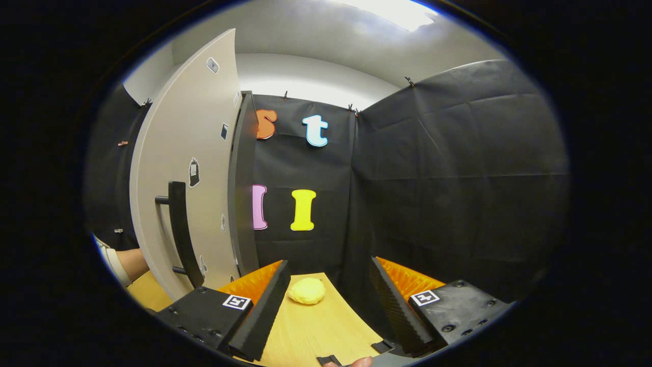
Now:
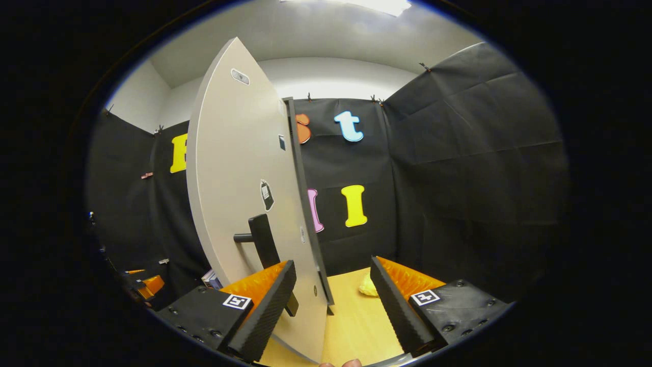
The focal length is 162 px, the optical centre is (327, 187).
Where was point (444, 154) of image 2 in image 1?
[404, 172]
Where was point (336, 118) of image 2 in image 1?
[304, 120]
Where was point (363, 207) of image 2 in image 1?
[311, 213]
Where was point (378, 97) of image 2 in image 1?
[356, 107]
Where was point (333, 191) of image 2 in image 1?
[284, 192]
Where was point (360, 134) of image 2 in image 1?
[325, 140]
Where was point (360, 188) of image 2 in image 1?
[312, 194]
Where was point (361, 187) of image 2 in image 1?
[314, 193]
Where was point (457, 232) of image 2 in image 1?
[403, 255]
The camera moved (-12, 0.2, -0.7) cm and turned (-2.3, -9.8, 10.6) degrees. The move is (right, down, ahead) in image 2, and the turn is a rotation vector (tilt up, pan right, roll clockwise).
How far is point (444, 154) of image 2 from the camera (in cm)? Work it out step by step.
Same point in image 1: (404, 172)
Lens distortion: too large to triangulate
Depth by eye ≈ 60.7 cm
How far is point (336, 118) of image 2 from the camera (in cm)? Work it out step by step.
Same point in image 1: (304, 120)
Lens distortion: too large to triangulate
Depth by eye ≈ 93.3 cm
